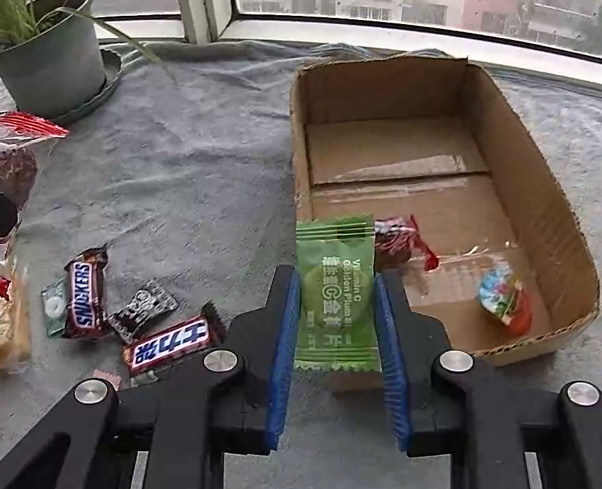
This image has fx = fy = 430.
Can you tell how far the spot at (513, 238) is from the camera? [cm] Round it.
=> Around 29 cm.
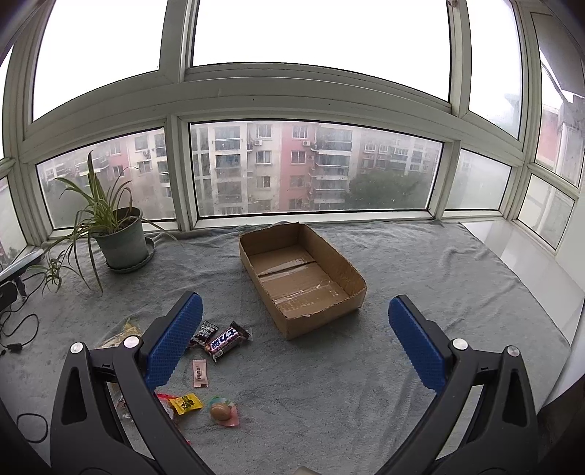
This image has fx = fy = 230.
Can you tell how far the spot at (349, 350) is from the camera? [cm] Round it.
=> Around 32 cm.
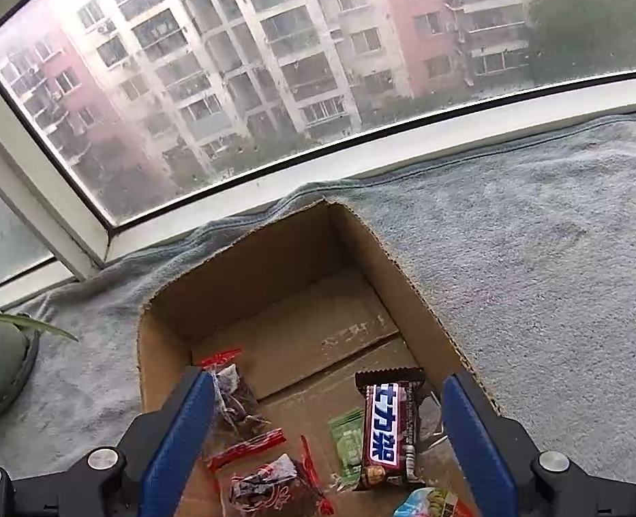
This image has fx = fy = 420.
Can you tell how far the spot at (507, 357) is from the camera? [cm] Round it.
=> Around 24 cm.
